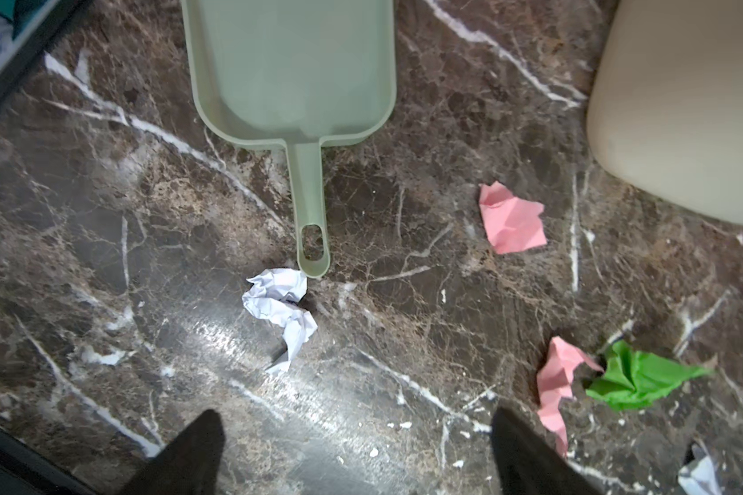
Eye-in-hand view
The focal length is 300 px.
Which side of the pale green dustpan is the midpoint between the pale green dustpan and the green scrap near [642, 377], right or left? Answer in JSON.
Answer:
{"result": "right"}
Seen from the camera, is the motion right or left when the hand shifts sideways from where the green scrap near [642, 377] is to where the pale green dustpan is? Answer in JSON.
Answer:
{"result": "left"}
